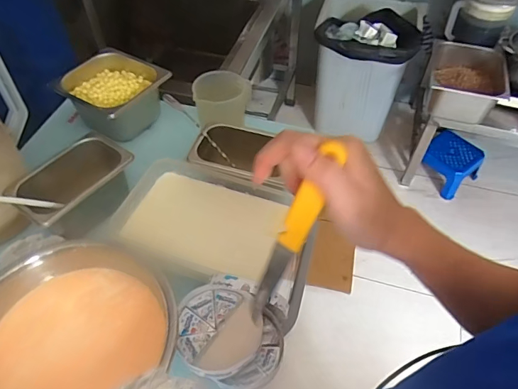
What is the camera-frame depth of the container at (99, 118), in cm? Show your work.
Edge pixels: (55, 82), (154, 122)
Real size parallel to the image plane ≈ 21.2 cm
Apparent size = √((154 − 55)² + (122 − 82)²) = 107 px
Focal length ≈ 410 px
Distance from the camera = focal length × real size / apparent size = 410 × 21.2 / 107 = 81.2 cm
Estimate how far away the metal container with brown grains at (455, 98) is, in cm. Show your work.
Edge pixels: (421, 82), (509, 82)
Real size parallel to the image plane ≈ 32.9 cm
Apparent size = 509 − 421 = 88 px
Distance from the camera = focal length × real size / apparent size = 410 × 32.9 / 88 = 153.3 cm
